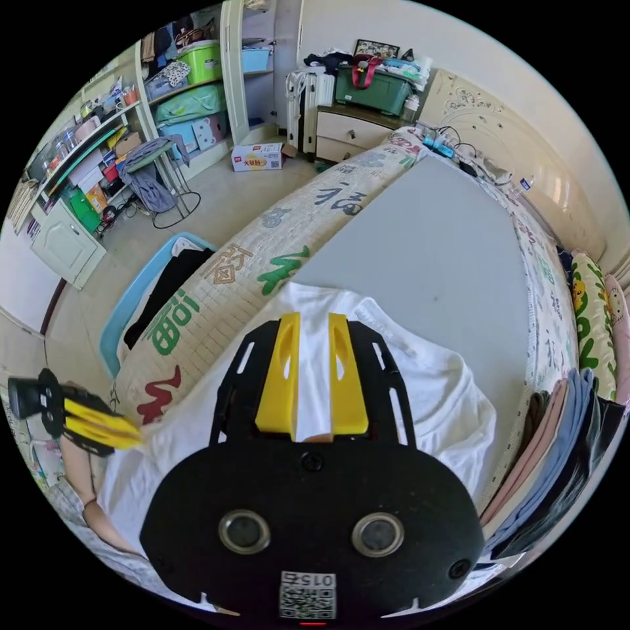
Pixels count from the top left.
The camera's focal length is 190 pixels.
- what depth is point (x=215, y=338) at
1: 12.0 inches 2: 21.3 inches 3: 37.8 inches 4: 6.8 inches
- 1: 12.0 inches
- what depth is point (x=464, y=341) at
1: 12.5 inches 2: 21.4 inches
- 1: 12.5 inches
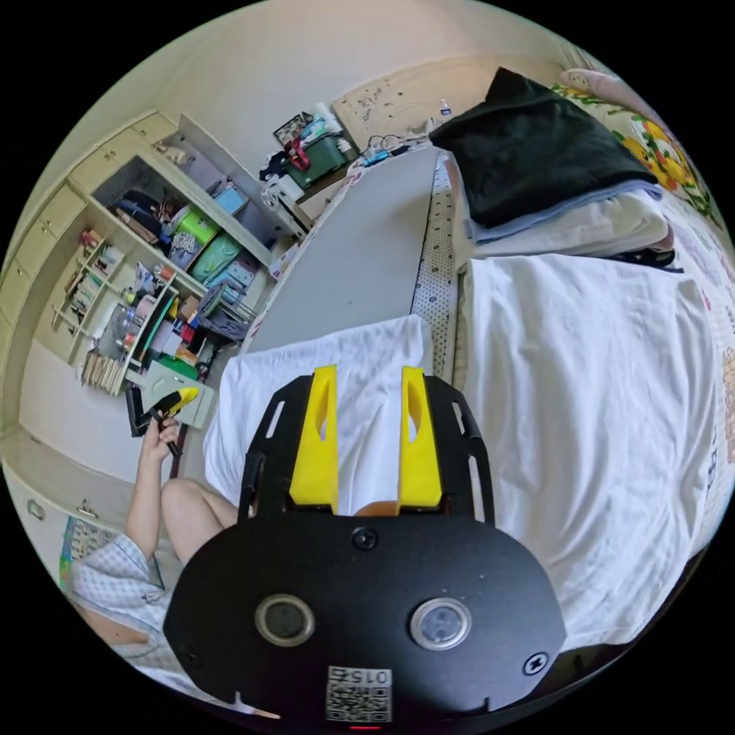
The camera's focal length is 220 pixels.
- what depth is point (x=220, y=222) at
1: 83.7 inches 2: 165.7 inches
- 1: 83.7 inches
- what depth is point (x=204, y=373) at
1: 59.9 inches 2: 110.5 inches
- 2: 110.5 inches
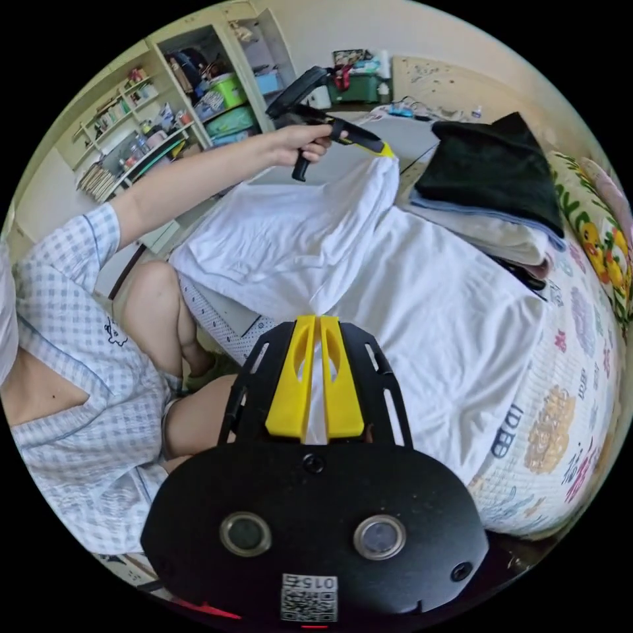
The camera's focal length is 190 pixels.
- what depth is point (x=327, y=175) at
1: 34.1 inches 2: 58.8 inches 3: 19.7 inches 4: 101.6 inches
- 3: 19.7 inches
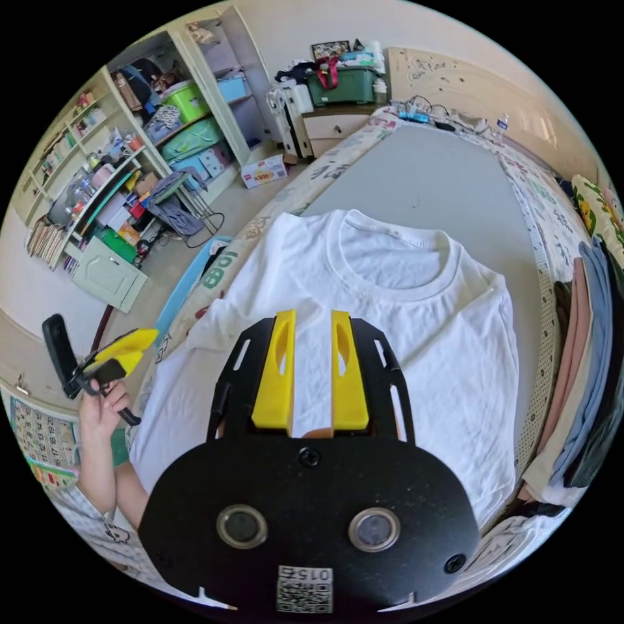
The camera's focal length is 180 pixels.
- what depth is point (x=176, y=388) at
1: 6.2 inches 2: 12.9 inches
- 2: 12.9 inches
